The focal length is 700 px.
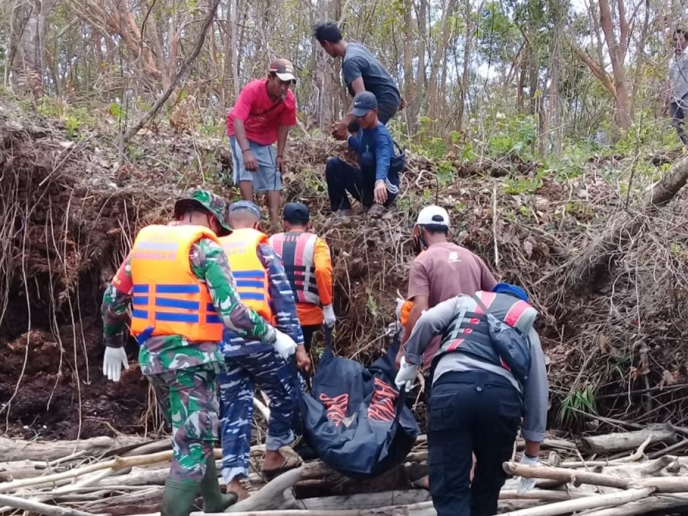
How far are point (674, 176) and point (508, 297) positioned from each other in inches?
118

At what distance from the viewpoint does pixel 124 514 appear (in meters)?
4.28

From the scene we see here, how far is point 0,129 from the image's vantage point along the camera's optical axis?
6.81 metres

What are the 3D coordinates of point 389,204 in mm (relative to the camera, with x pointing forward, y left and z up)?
(7128, -460, 548)

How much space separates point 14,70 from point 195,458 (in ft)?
26.4

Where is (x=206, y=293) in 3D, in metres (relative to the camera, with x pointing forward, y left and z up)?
(3.82, 0.75, -0.19)

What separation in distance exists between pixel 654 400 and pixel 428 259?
2899 mm

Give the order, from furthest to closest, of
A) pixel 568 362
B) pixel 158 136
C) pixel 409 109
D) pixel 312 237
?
1. pixel 409 109
2. pixel 158 136
3. pixel 568 362
4. pixel 312 237

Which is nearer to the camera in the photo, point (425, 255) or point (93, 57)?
point (425, 255)

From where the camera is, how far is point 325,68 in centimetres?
1000

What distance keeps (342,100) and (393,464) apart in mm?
7675

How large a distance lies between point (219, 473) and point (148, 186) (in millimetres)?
3222

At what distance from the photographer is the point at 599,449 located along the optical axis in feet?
17.2

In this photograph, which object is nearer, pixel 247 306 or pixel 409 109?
pixel 247 306

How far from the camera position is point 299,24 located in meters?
13.3

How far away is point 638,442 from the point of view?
17.8 ft

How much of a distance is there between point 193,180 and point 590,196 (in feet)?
14.2

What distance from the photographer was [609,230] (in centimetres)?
644

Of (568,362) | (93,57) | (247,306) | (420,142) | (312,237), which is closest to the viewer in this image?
(247,306)

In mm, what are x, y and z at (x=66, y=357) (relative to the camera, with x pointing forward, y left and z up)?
(6415, 2527, -908)

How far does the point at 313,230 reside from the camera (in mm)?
6719

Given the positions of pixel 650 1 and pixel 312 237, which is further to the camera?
pixel 650 1

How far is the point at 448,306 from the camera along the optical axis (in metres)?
3.82
